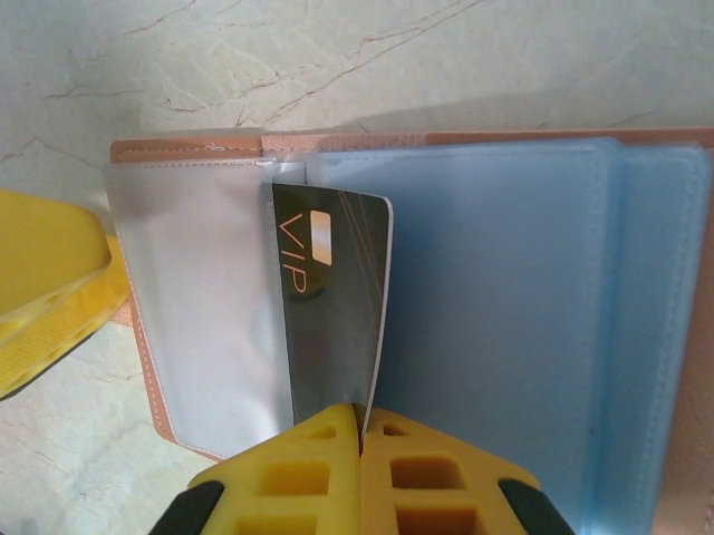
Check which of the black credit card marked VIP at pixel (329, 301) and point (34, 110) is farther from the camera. point (34, 110)
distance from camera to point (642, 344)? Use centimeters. 7.7cm
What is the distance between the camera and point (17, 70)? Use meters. 0.147m
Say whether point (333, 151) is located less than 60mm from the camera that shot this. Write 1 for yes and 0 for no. 0
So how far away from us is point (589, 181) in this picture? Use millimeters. 73mm
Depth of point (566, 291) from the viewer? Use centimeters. 8.0cm
